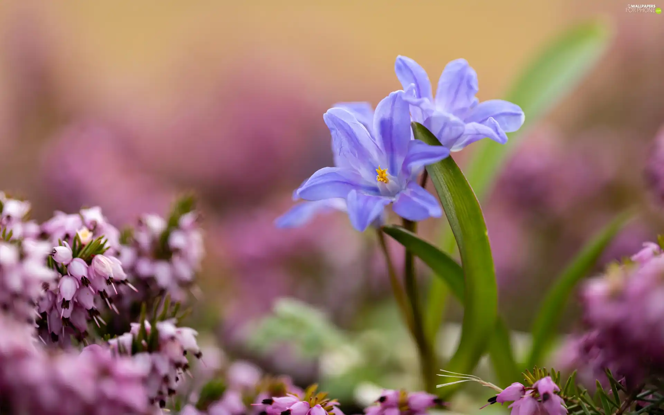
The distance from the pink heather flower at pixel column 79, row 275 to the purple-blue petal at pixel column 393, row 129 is 0.07 m.
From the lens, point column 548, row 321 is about 0.21 m away.
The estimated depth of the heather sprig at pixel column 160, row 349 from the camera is 0.15 m.
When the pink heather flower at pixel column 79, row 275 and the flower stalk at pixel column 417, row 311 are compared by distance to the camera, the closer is the pink heather flower.
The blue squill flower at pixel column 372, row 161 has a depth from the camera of 0.17 m.
